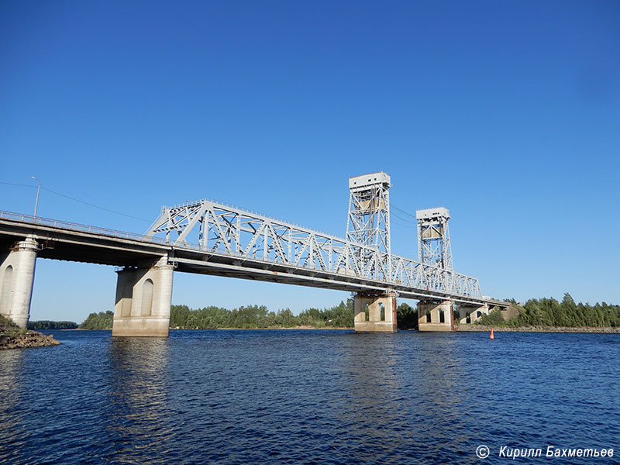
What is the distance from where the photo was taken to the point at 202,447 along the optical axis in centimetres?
1260

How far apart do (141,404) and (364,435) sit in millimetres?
9819

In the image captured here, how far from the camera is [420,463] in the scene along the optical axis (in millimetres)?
11742

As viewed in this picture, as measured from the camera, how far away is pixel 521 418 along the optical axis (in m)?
17.2

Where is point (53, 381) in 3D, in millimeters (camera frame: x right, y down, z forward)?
(-14123, 8201, 22609)

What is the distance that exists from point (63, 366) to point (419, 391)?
24.7 metres

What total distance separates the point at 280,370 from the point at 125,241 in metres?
33.4

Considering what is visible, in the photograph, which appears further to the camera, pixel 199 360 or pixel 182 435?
pixel 199 360

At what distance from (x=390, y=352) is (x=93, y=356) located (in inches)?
1186

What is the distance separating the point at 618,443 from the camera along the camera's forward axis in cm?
1430

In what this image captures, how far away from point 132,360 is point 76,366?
3.99 metres

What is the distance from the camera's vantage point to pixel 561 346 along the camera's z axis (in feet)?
208

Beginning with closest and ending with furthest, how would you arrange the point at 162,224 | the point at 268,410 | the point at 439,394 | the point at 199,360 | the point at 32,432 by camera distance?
the point at 32,432
the point at 268,410
the point at 439,394
the point at 199,360
the point at 162,224

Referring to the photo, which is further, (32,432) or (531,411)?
(531,411)

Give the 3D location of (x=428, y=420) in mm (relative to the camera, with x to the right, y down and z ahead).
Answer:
(4745, 7497, 16406)

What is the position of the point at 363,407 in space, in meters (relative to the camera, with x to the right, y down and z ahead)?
(2.37, 7.79, 18.33)

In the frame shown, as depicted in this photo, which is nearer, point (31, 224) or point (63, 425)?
point (63, 425)

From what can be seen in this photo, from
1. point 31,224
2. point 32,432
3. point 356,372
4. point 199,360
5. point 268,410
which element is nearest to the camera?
point 32,432

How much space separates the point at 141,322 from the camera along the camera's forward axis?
57812 millimetres

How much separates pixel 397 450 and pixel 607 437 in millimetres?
8429

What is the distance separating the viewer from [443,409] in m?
18.3

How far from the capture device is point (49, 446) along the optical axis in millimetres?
12414

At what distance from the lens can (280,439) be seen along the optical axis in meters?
13.6
